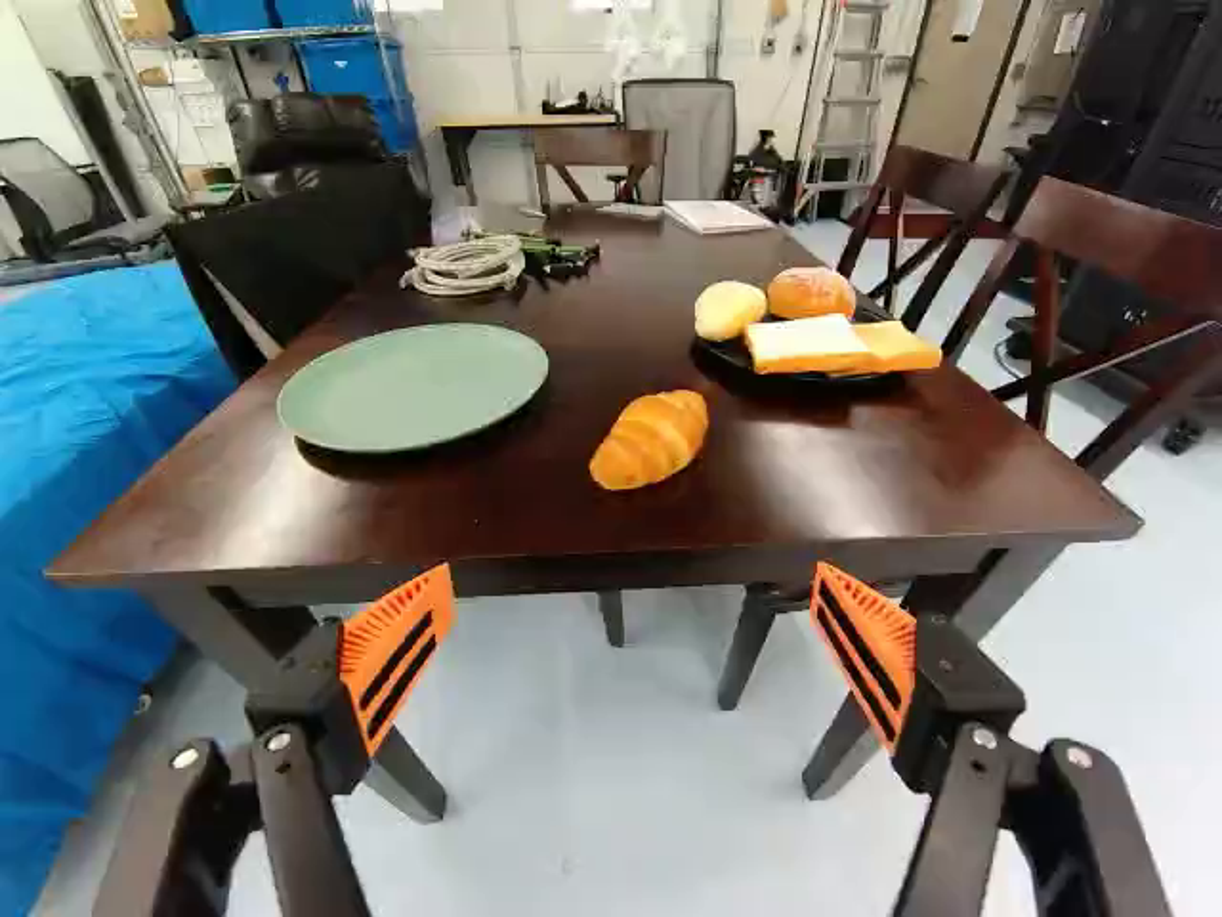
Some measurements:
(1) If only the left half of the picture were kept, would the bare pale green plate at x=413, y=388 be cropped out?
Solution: no
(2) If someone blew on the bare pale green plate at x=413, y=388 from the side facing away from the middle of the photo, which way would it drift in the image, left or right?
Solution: right
